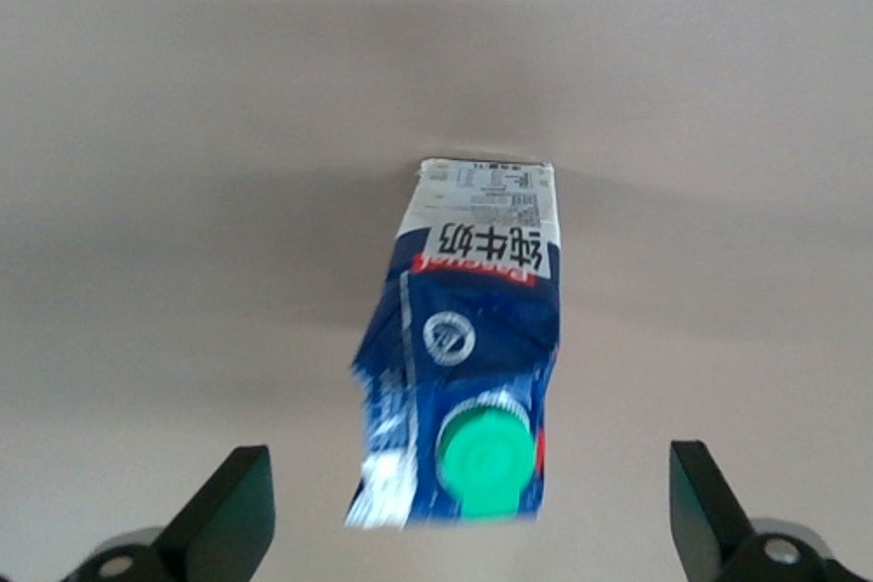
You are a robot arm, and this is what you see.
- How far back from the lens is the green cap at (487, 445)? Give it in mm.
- 213 mm
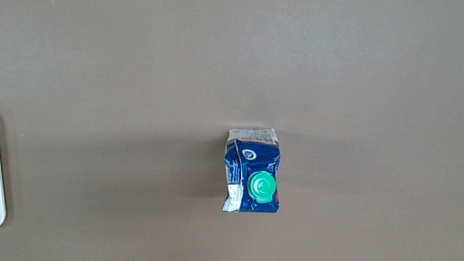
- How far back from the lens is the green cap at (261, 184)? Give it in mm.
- 401 mm
